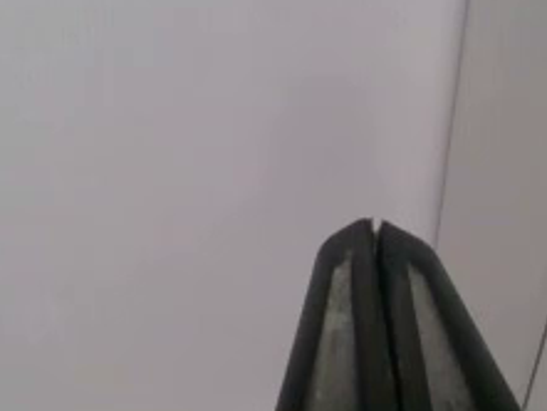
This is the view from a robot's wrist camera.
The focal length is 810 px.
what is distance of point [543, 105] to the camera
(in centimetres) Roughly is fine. 51 cm
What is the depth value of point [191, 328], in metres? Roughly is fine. 0.95 m
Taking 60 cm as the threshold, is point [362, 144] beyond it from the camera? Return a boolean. True
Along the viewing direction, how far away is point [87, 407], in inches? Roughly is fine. 41 in
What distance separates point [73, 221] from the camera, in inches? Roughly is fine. 33 in
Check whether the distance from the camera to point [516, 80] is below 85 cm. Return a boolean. True
